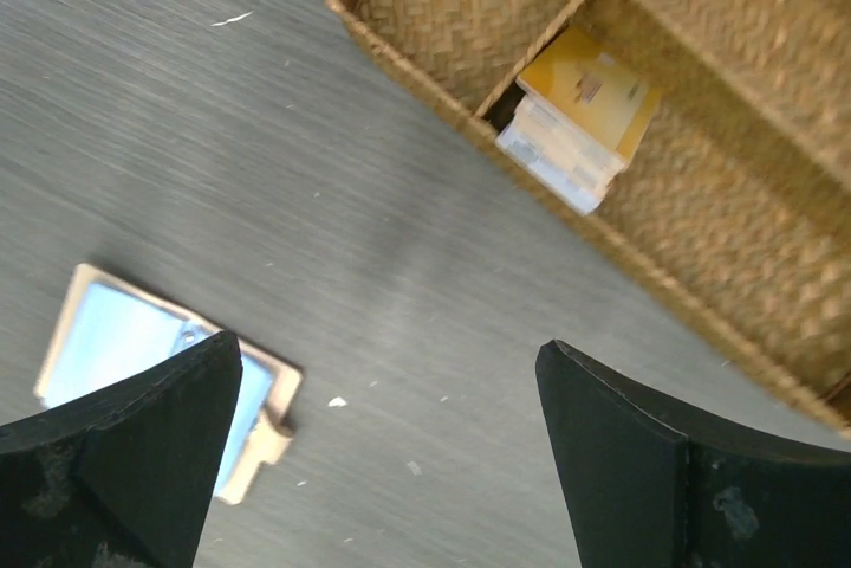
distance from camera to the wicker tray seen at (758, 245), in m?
0.283 m.
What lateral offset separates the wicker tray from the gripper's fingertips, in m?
Right by 0.205 m.
